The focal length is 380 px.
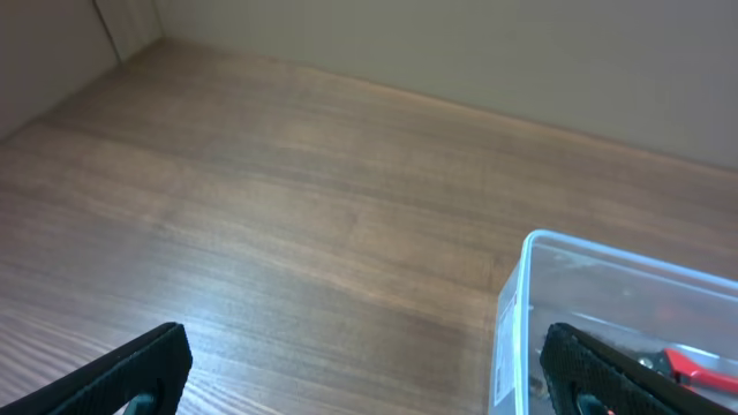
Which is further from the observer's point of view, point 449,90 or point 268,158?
point 449,90

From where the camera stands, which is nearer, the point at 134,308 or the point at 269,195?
the point at 134,308

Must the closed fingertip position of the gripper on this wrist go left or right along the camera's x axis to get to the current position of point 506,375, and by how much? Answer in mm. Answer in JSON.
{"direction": "right", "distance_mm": 105}

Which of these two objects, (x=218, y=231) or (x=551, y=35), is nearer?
(x=218, y=231)

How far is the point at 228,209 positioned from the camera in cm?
43.7

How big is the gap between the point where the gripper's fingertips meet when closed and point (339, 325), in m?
0.276

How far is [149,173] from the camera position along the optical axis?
0.464m

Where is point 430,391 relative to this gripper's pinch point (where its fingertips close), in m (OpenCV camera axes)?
(0.055, 0.127, 0.232)

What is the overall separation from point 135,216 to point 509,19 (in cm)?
53.7

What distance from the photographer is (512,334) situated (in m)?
0.287

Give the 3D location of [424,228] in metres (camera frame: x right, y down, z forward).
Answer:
(0.066, 0.024, 0.444)

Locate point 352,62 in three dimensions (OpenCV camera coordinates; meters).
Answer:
(-0.029, -0.245, 0.628)

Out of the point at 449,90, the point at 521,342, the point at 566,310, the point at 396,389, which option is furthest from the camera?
the point at 449,90

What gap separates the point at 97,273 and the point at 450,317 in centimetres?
35.5

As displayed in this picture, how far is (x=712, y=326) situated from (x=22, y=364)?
0.616m

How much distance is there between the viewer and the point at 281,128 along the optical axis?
1.776 ft

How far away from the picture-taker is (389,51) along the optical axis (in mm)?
595

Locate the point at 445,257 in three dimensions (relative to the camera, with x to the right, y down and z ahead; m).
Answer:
(0.085, 0.055, 0.419)

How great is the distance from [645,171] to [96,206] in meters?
0.732

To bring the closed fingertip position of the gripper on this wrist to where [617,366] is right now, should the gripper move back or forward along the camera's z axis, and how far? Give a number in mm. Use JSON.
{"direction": "back", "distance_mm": 26}

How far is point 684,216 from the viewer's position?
49.5 cm

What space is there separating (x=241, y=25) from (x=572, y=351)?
0.706 m

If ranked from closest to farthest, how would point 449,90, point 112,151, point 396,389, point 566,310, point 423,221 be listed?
1. point 396,389
2. point 566,310
3. point 423,221
4. point 112,151
5. point 449,90

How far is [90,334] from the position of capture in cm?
33.2

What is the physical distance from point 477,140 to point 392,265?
0.865 feet

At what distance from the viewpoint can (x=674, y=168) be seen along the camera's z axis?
1.828 ft

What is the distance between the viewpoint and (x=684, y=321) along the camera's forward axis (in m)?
0.353
